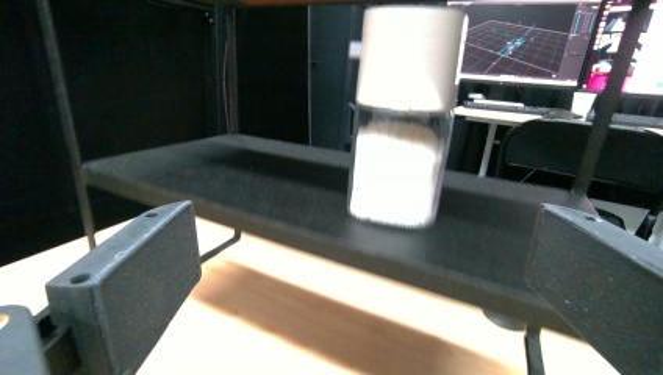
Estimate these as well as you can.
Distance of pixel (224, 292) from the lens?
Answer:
370 mm
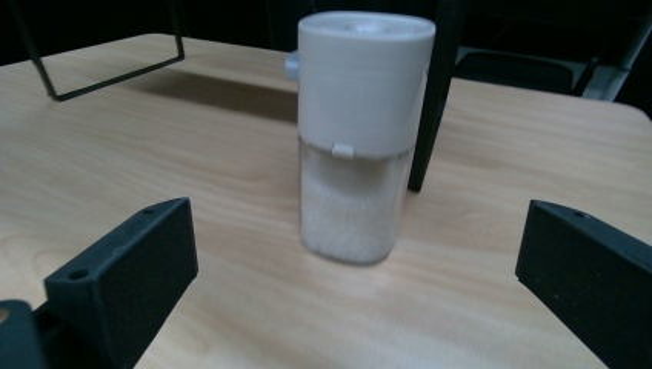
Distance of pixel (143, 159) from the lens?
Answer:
326 mm
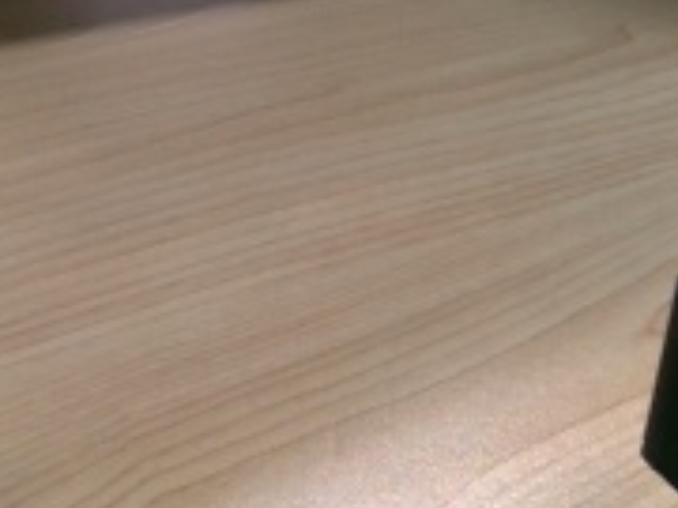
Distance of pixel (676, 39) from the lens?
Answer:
421 mm
